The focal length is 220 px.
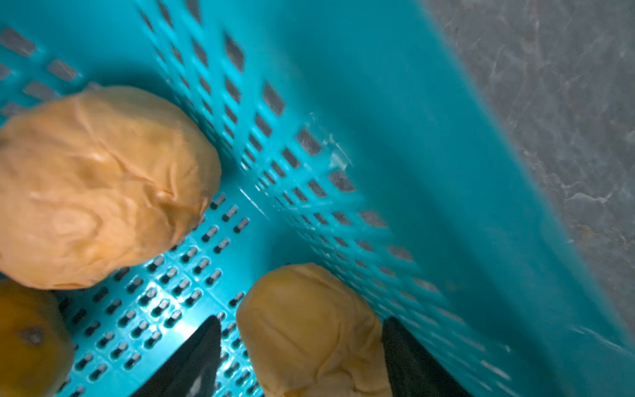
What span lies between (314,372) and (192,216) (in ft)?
0.242

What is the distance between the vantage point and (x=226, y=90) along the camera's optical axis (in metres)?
0.065

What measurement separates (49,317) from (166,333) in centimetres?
4.9

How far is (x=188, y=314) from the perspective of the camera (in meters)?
0.120

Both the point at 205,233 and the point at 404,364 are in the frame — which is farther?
the point at 205,233

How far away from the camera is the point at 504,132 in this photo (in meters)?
0.160

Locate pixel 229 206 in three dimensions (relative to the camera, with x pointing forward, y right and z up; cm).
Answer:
(11.9, -4.8, -0.4)

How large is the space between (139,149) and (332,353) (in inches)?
3.84

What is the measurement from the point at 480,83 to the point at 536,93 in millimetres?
46

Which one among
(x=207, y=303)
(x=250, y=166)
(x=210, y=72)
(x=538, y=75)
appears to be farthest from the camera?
(x=538, y=75)

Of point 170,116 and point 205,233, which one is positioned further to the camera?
point 205,233

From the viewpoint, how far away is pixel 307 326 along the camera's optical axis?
9.2 centimetres

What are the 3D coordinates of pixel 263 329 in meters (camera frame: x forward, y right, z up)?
(0.093, -0.023, -0.051)

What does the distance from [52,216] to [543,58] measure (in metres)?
0.269

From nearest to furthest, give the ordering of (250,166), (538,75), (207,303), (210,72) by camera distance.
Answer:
(210,72) → (250,166) → (207,303) → (538,75)

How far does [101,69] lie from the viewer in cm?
8.1

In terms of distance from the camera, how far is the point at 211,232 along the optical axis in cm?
12.0

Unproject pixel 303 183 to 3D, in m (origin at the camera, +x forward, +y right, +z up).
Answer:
(0.073, -0.005, 0.005)

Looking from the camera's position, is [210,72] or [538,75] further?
[538,75]

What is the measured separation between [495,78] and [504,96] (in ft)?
0.044

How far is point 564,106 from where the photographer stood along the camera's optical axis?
17.0cm

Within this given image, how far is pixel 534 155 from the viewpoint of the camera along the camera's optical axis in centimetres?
16.8

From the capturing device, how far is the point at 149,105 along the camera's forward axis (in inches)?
3.05
